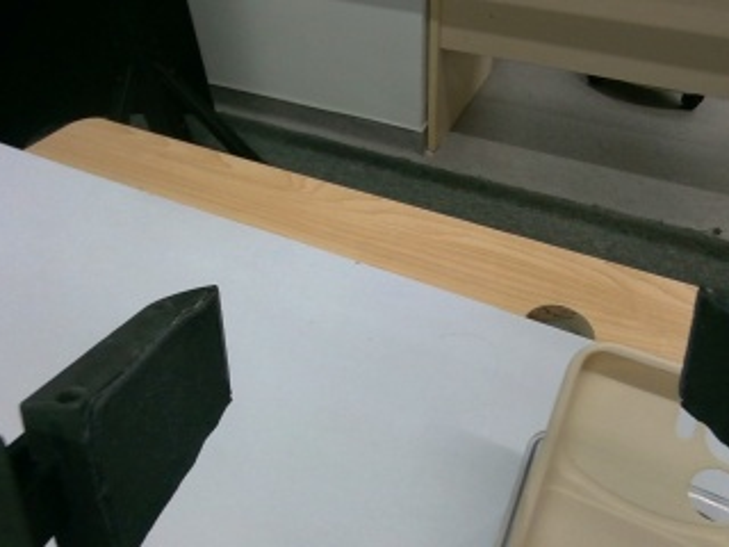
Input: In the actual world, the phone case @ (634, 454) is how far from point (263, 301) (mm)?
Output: 244 mm
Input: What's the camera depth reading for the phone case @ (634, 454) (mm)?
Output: 175 mm
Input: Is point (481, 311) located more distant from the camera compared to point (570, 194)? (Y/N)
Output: N
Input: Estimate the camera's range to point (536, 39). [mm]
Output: 1177 mm
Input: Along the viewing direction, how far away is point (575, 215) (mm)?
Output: 1320 mm
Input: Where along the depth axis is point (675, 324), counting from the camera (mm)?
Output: 328 mm
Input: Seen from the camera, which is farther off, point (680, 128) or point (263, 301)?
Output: point (680, 128)
